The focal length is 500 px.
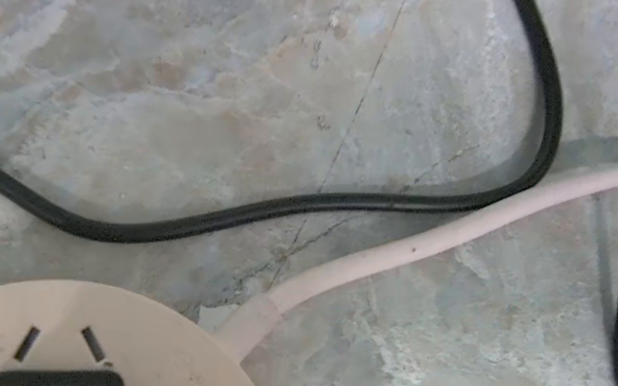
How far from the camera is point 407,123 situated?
0.180 metres

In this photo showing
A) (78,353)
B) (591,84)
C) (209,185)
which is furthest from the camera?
(591,84)

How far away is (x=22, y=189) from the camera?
0.410 feet

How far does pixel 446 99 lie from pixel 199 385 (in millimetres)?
126

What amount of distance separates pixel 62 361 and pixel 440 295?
0.389 ft

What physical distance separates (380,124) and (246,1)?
2.20 inches

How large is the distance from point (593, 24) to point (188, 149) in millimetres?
161

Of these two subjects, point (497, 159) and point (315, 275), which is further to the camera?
point (497, 159)

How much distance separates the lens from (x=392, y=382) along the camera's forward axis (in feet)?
0.515

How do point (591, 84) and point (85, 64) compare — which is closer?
point (85, 64)

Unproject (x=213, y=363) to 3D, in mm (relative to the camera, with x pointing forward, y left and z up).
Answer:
(107, 21, -35)

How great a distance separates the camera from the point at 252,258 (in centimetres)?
14.8

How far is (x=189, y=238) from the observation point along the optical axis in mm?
142

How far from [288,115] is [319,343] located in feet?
0.217

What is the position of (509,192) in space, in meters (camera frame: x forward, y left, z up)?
(0.187, -0.064, -0.002)

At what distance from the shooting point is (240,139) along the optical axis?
0.156 metres

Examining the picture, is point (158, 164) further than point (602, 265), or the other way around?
point (602, 265)

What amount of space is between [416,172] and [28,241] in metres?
0.121

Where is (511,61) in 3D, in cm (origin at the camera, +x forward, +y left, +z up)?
(20.3, -6.7, 4.0)

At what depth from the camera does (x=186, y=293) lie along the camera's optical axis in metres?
0.138

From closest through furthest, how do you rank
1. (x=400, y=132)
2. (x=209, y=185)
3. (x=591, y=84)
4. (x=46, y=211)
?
(x=46, y=211) < (x=209, y=185) < (x=400, y=132) < (x=591, y=84)

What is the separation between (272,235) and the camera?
15.2 cm

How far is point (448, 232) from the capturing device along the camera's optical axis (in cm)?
17.6
